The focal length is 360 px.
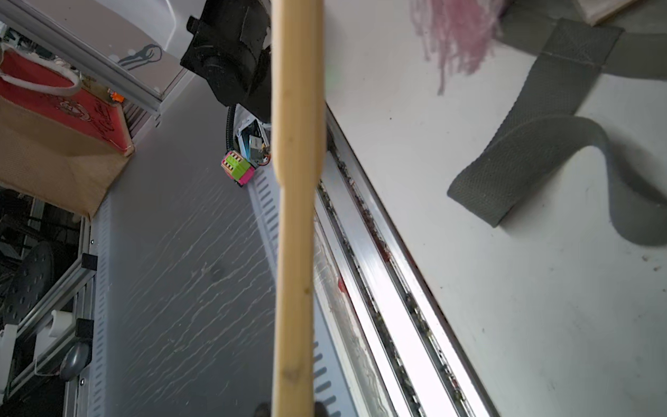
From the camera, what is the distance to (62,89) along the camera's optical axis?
2.017 ft

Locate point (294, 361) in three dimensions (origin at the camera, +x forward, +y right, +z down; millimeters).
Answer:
(70, -8, 29)

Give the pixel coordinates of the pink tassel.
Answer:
(455, 14)

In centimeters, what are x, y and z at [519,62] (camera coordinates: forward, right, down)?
(30.5, 14.3, -10.7)

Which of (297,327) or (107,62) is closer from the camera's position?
(297,327)

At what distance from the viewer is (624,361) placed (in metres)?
0.213

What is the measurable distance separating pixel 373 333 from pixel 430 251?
0.250ft

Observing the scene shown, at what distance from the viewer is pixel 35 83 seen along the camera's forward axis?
1.965ft

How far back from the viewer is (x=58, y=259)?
96.2cm

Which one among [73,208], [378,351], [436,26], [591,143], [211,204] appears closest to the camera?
[591,143]

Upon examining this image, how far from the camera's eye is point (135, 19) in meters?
0.303

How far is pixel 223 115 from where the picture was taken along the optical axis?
527mm

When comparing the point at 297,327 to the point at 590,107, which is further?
the point at 590,107

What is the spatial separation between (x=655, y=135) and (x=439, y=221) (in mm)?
132

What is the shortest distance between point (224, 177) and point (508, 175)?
1.129 feet

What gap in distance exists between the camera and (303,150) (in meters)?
0.070

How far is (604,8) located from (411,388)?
28.1cm

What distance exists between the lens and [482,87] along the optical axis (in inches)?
12.41
